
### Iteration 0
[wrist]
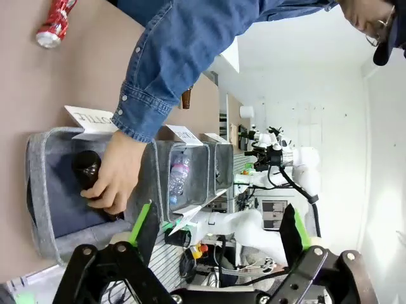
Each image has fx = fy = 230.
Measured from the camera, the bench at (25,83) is 30.0 cm away.
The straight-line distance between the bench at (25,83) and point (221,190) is 86.6 cm.
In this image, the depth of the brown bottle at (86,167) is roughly 36.3 cm.

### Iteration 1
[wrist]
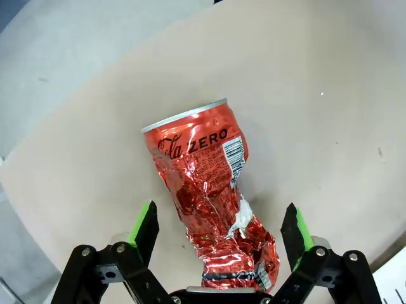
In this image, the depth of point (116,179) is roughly 16.2 cm.
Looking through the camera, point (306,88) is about 15.2 cm away.
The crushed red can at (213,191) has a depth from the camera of 11.7 cm.

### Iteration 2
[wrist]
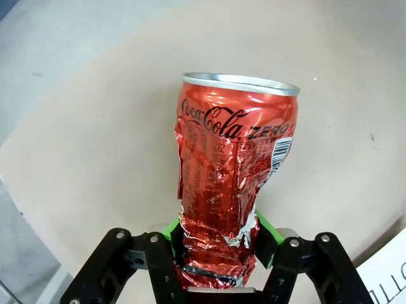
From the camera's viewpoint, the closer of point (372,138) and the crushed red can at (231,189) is the crushed red can at (231,189).

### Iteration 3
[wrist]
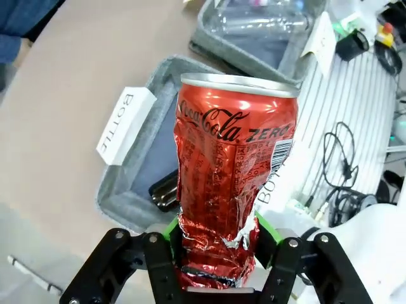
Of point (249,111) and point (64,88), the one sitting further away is point (64,88).
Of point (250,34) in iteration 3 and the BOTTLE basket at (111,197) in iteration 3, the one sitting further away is point (250,34) in iteration 3.
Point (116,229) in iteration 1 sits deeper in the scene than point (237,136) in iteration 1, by 5.0 cm.
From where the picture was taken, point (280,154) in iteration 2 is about 10.4 cm away.
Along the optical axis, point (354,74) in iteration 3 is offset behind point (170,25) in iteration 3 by 20.4 cm.
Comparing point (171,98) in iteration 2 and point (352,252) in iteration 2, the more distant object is point (352,252) in iteration 2.
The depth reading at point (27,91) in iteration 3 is 39.7 cm.
